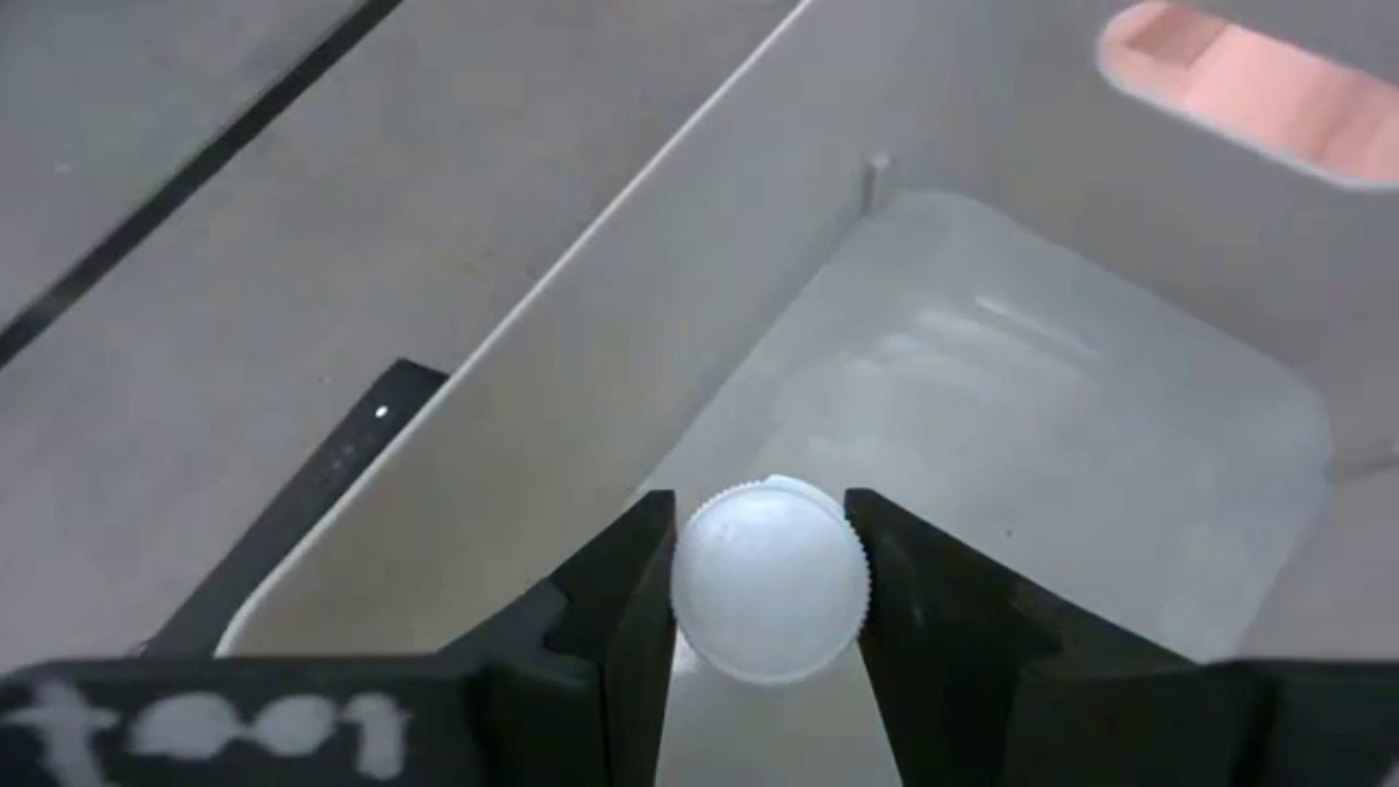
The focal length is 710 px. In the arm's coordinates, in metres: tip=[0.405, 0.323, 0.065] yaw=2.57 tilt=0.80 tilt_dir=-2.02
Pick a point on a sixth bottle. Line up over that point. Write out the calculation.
Sixth bottle: pixel (768, 580)
Spot straight below the gripper: (770, 524)
Offset right in the image ≈ 0.000 m
Offset up in the image ≈ -0.013 m
Image right, in the arm's axes = (cos(yaw), sin(yaw)) = (cos(2.57), sin(2.57)) = (-0.841, 0.541)
Image up, in the arm's axes = (-sin(yaw), cos(yaw)) = (-0.541, -0.841)
Move = offset right * image right + offset up * image up = 0.000 * (-0.841, 0.541) + (-0.013) * (-0.541, -0.841) = (0.007, 0.011) m
Goal = tip + move = (0.405, 0.323) + (0.007, 0.011) = (0.412, 0.334) m
Distance to move = sqrt(0.007^2 + 0.011^2) = 0.013 m
Lined up before the move (within 0.02 m)? 0.013 < 0.02, so yes
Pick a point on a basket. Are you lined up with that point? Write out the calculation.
Basket: pixel (1052, 440)
Spot straight below the gripper: (770, 524)
Offset right in the image ≈ 0.064 m
Offset up in the image ≈ 0.032 m
Image right, in the arm's axes = (cos(yaw), sin(yaw)) = (cos(2.57), sin(2.57)) = (-0.841, 0.541)
Image up, in the arm's axes = (-sin(yaw), cos(yaw)) = (-0.541, -0.841)
Move = offset right * image right + offset up * image up = 0.064 * (-0.841, 0.541) + 0.032 * (-0.541, -0.841) = (-0.071, 0.008) m
Goal = tip + move = (0.405, 0.323) + (-0.071, 0.008) = (0.334, 0.331) m
Distance to move = sqrt((-0.071)^2 + 0.008^2) = 0.071 m
Lined up (within 0.02 m)? 0.071 >= 0.02, so no
